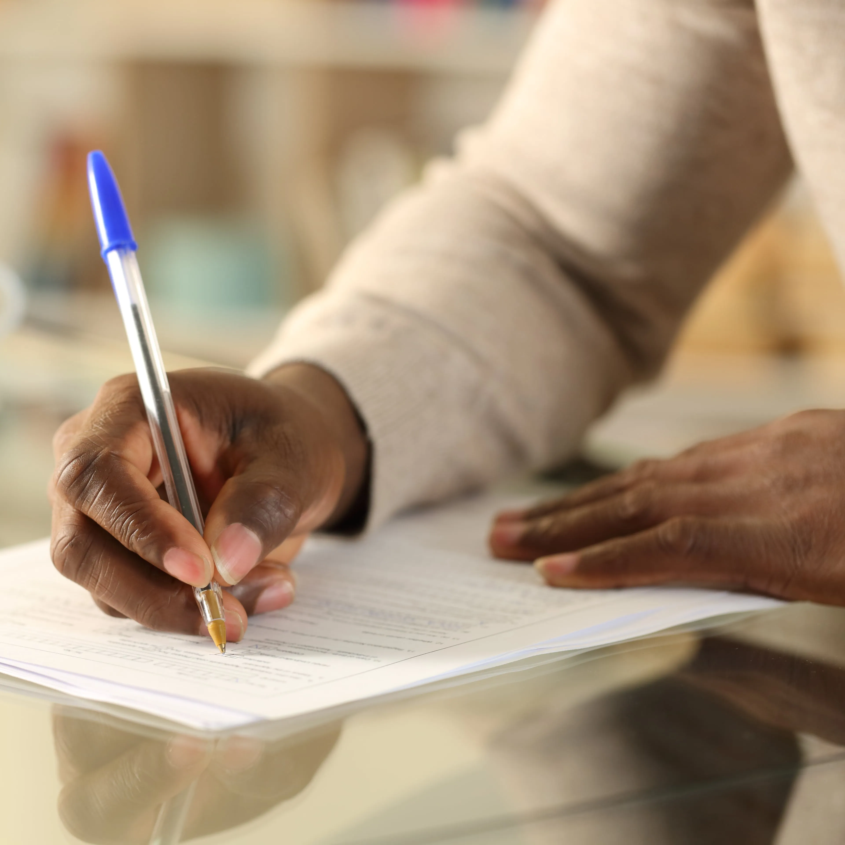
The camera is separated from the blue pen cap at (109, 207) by 598 millimeters.
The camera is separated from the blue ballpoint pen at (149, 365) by 582 millimeters.
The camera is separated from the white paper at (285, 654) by 546 millimeters.
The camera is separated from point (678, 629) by 576 millimeters.
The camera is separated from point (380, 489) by 677 millimeters.
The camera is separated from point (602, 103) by 777 millimeters.
